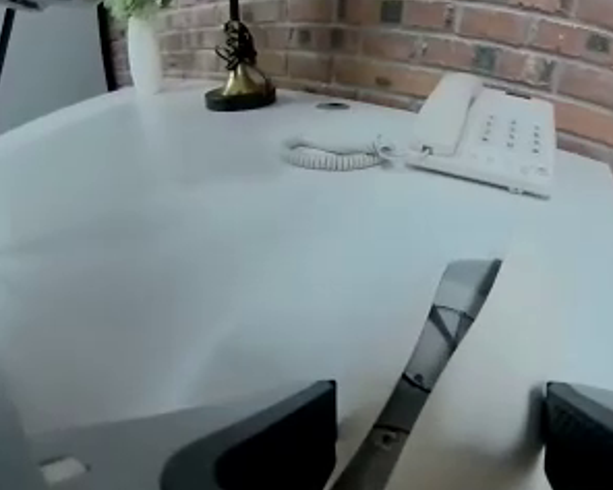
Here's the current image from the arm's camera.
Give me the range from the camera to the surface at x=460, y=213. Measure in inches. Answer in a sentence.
The surface at x=460, y=213 is at a depth of 9.4 in.
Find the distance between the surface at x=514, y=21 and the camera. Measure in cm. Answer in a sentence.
In this image, the depth of the surface at x=514, y=21 is roughly 33.8 cm.
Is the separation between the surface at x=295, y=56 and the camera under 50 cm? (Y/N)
N
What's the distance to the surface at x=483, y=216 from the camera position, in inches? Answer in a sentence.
The distance between the lens and the surface at x=483, y=216 is 9.2 in.
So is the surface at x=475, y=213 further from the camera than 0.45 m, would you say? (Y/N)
N
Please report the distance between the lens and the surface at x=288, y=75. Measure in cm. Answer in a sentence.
The depth of the surface at x=288, y=75 is 68.5 cm.
